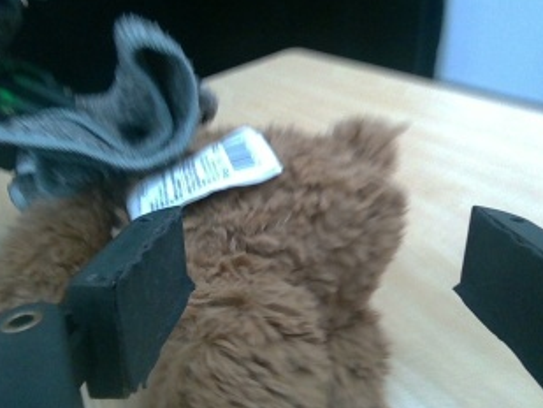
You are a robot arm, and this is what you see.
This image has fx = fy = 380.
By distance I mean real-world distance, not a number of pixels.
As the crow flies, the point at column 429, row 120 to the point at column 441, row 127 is 2.1 cm.
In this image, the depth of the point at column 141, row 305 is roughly 7.3 cm.
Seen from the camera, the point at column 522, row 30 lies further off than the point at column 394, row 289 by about 119.7 cm.
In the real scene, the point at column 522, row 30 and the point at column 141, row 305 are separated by 186.5 cm, point to point.
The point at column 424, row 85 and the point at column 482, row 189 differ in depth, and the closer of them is the point at column 482, row 189.
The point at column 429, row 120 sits 44.6 cm from the camera.
